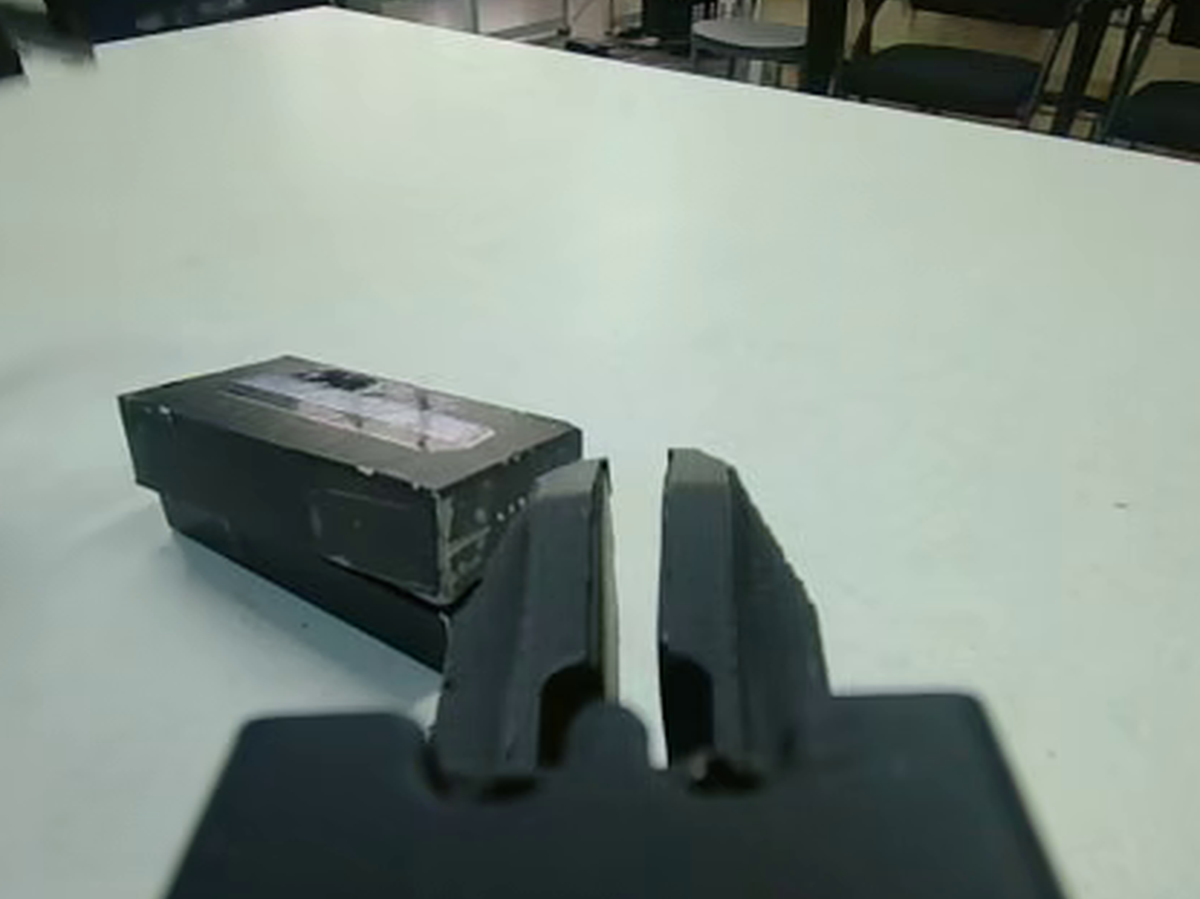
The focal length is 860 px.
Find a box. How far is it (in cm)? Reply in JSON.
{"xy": [362, 492], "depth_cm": 19.1}
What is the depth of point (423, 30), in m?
0.786
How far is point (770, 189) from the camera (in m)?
0.478
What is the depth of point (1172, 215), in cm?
45.6
